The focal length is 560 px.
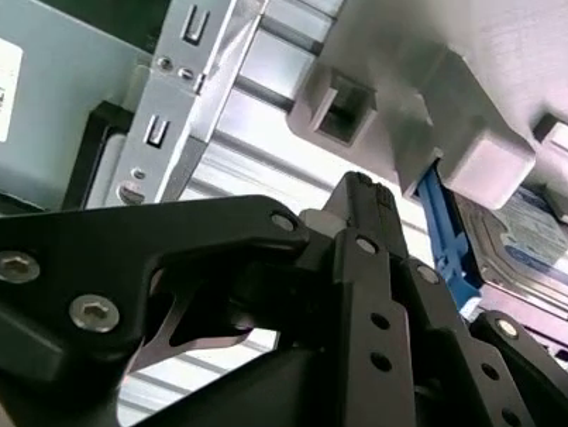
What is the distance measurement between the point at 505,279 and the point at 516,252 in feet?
0.11

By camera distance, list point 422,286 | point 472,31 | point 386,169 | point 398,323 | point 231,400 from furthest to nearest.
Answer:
point 386,169 → point 472,31 → point 422,286 → point 398,323 → point 231,400

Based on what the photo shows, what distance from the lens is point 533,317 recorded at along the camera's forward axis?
233 mm

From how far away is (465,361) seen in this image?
91mm

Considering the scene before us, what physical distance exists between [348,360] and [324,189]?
308mm

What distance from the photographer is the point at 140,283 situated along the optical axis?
0.08 m

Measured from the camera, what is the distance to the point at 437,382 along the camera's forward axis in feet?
0.31

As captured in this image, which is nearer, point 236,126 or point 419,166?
point 419,166

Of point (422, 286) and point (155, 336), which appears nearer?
point (155, 336)

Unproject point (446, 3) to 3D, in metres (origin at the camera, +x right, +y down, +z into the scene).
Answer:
(0.092, -0.118, 0.314)

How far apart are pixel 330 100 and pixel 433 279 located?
0.20m

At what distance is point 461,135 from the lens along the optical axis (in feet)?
0.73

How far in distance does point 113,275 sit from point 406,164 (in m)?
0.29

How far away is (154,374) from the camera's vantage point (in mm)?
484

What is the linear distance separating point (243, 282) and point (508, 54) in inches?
10.85

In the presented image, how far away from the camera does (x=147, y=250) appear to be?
9.1cm

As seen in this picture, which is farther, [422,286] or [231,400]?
[422,286]

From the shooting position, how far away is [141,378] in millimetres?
487

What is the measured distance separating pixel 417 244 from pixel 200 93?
259mm

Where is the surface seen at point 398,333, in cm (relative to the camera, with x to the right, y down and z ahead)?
(1.9, 2.0, 9.2)

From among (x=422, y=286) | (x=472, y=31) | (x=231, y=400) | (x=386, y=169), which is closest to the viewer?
(x=231, y=400)

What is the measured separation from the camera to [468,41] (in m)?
0.32

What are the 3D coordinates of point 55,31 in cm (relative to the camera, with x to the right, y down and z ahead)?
(-7.5, -5.9, 19.0)
